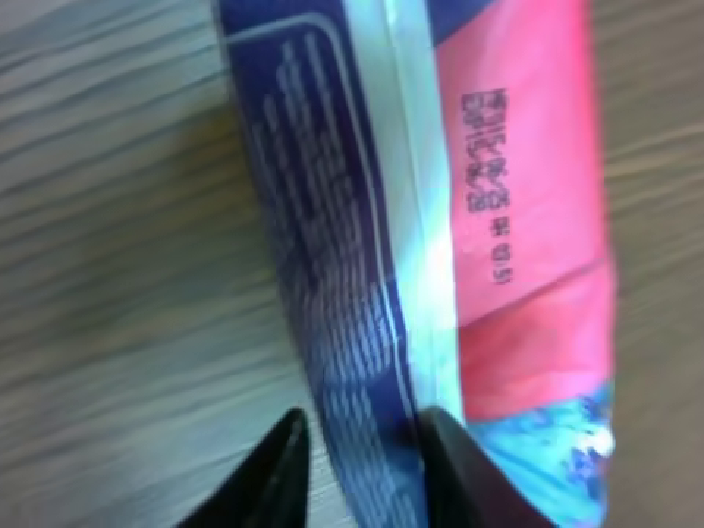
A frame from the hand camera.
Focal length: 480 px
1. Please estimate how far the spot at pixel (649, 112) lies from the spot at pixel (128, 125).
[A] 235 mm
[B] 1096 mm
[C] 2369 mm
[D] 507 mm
[A] 235 mm
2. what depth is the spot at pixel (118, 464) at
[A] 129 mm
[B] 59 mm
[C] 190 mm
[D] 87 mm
[C] 190 mm
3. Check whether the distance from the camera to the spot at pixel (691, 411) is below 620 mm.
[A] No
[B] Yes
[B] Yes
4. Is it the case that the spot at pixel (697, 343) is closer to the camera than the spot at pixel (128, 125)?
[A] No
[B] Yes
[A] No
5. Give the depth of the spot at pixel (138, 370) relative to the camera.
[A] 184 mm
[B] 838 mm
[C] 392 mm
[A] 184 mm
